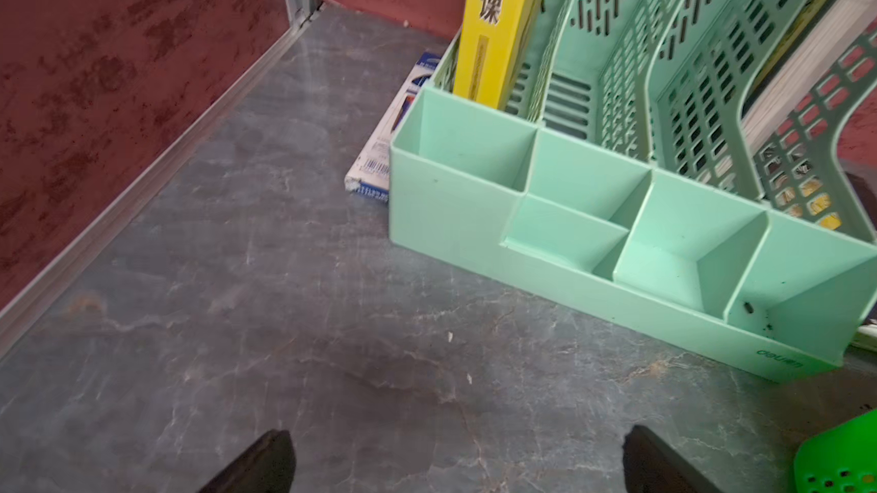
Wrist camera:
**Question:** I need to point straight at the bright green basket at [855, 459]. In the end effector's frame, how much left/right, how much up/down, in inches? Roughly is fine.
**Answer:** right by 9; down by 4

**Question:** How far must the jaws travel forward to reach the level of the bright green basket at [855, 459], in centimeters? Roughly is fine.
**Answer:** 6

